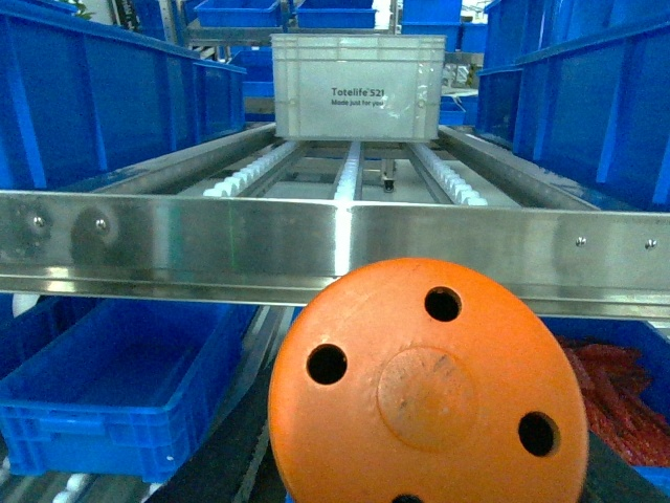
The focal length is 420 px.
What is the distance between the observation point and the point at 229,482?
0.064 meters

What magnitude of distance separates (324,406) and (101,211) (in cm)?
35.2

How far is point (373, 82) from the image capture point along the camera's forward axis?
0.928m

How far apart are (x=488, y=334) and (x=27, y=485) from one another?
0.962 metres

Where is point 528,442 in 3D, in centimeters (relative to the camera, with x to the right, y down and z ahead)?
(3.0, 2.9, 6.7)

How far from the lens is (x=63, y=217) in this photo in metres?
0.351

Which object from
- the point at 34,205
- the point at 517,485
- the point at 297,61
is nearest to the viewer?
the point at 517,485

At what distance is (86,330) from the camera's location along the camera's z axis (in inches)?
35.64

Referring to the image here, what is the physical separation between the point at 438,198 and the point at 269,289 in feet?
1.029

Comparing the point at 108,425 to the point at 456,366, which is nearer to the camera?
the point at 456,366

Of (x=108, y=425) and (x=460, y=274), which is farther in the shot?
(x=108, y=425)

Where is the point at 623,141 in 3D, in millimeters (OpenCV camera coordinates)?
(286, -123, 425)

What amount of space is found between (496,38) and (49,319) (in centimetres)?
127.5

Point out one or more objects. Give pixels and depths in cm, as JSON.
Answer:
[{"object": "orange cap", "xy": [428, 387], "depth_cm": 6.4}]

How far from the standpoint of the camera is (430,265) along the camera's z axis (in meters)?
0.070

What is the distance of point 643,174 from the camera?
15.54 inches

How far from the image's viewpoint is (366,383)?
65mm

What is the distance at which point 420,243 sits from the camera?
0.345m
